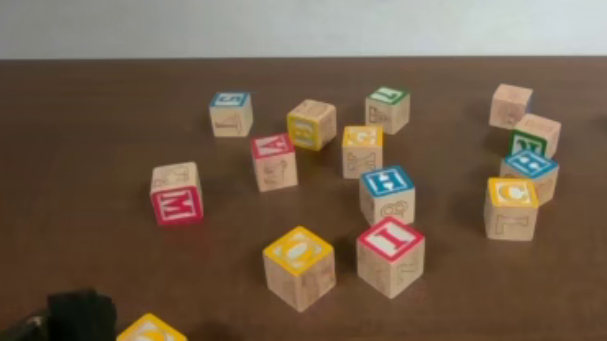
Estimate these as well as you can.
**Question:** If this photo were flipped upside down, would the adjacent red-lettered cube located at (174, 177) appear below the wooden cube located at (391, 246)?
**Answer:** yes

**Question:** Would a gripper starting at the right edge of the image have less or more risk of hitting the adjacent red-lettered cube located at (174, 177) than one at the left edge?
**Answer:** less

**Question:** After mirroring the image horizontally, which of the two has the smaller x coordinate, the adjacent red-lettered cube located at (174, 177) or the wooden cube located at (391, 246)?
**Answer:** the wooden cube

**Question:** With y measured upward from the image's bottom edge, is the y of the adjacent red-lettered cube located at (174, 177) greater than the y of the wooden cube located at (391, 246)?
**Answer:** yes

